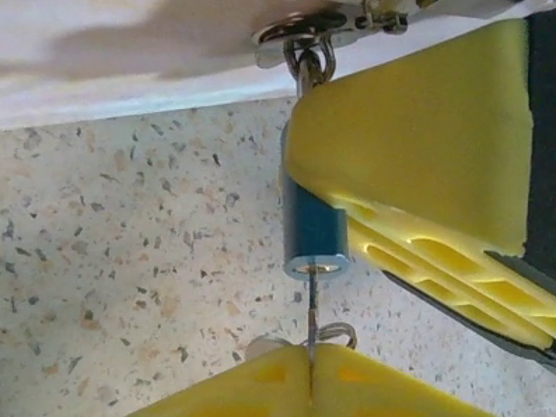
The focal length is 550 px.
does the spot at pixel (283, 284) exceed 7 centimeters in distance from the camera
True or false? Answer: true
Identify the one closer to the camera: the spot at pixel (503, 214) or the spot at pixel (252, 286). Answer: the spot at pixel (503, 214)
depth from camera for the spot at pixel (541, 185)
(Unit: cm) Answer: roughly 7.0 centimeters
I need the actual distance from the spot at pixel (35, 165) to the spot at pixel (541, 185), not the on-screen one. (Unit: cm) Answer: roughly 9.5 centimeters
